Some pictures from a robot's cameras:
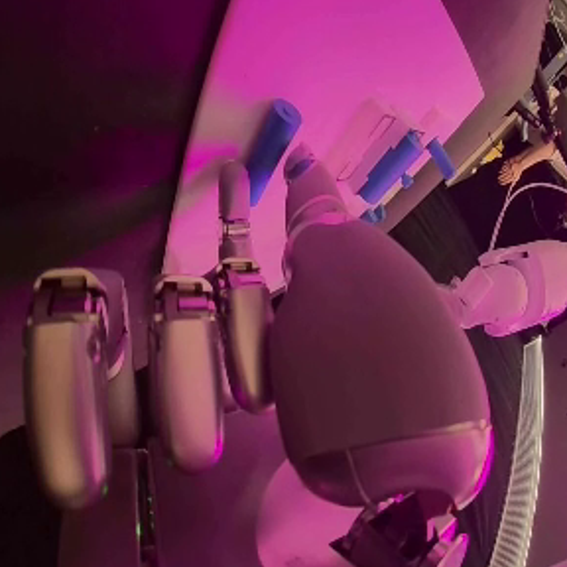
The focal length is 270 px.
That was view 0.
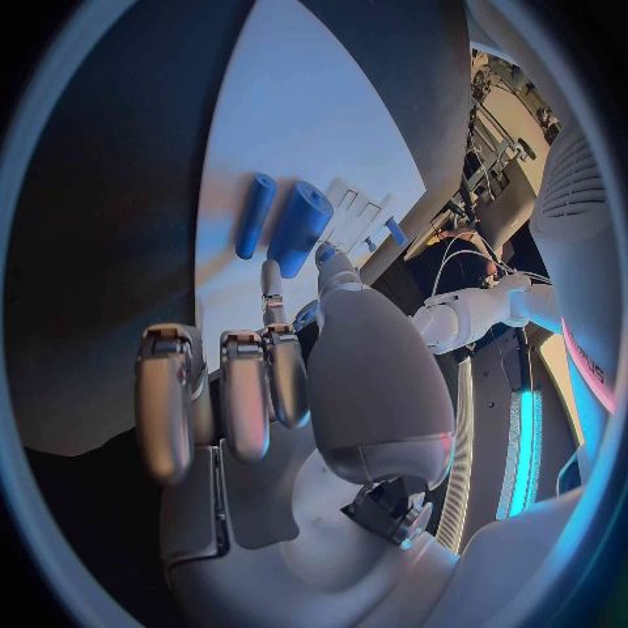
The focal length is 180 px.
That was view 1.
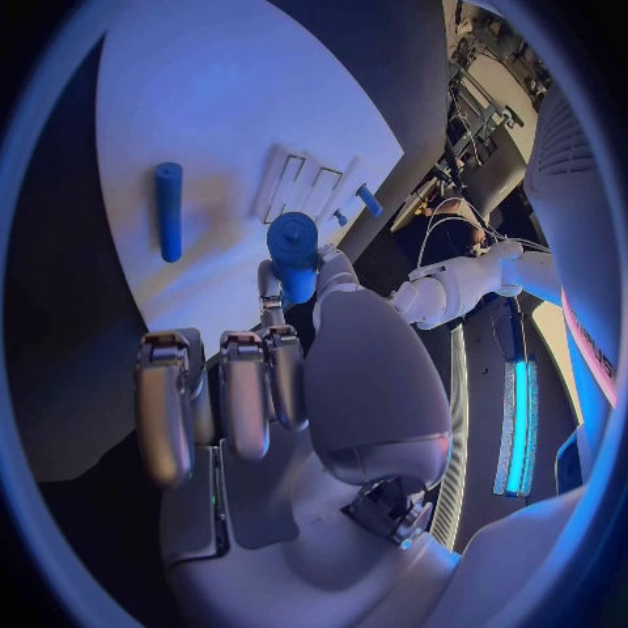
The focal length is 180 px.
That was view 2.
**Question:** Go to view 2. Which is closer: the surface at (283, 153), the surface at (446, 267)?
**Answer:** The surface at (283, 153).

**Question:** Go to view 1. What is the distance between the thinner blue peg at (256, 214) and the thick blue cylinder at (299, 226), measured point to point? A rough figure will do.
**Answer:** It comes to 1 inch.

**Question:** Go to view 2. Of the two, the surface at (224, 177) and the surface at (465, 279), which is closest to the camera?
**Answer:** The surface at (224, 177) sits closer.

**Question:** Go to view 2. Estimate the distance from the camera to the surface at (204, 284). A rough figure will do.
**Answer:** Somewhere near 6 inches.

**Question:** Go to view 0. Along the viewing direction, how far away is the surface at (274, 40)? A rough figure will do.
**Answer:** Maybe 3 inches.

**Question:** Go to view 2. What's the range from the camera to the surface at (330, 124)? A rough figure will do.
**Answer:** Estimated at 4 inches.

